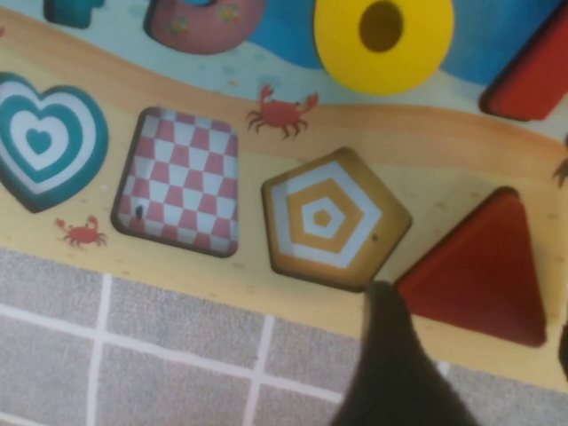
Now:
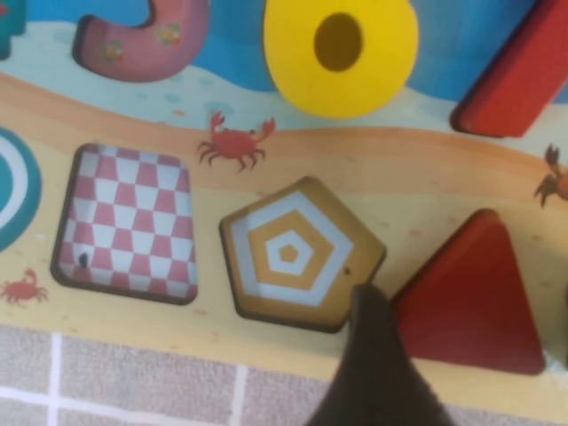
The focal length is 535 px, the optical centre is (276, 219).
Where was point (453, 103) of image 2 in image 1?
[483, 87]
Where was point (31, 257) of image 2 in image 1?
[94, 206]
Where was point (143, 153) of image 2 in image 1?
[198, 118]
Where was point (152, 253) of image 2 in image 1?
[199, 209]
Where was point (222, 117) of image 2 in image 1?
[271, 89]
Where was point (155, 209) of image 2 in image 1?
[205, 170]
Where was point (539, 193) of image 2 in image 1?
[557, 175]
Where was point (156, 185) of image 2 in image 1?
[207, 149]
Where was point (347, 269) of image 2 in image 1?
[375, 235]
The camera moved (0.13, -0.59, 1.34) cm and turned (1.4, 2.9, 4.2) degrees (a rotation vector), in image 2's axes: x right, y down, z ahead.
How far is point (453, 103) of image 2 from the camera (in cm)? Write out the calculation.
Same point in image 1: (483, 87)
Lens distortion: small
Without the rotation = (483, 87) rotated by (-1.4, -2.9, -4.2) degrees = (442, 90)
Disparity in y = 90 - 103 = -13 px
Pixels from centre = 90 - 219 = -129 px
Depth = (focal length * move down - pixels from centre * move ahead) / disparity = (535 * (-0.59) - (-129) * 1.34) / (-13) = (-315.65 - (-172.86)) / (-13) = -142.79 / (-13) = 11.0 cm
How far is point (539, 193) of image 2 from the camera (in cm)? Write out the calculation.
Same point in image 1: (557, 175)
Lens distortion: small
Without the rotation = (557, 175) rotated by (-1.4, -2.9, -4.2) degrees = (519, 170)
Disparity in y = 170 - 193 = -23 px
Pixels from centre = 170 - 219 = -49 px
Depth = (focal length * move down - pixels from centre * move ahead) / disparity = (535 * (-0.59) - (-49) * 1.34) / (-23) = (-315.65 - (-65.66)) / (-23) = -249.99 / (-23) = 10.9 cm
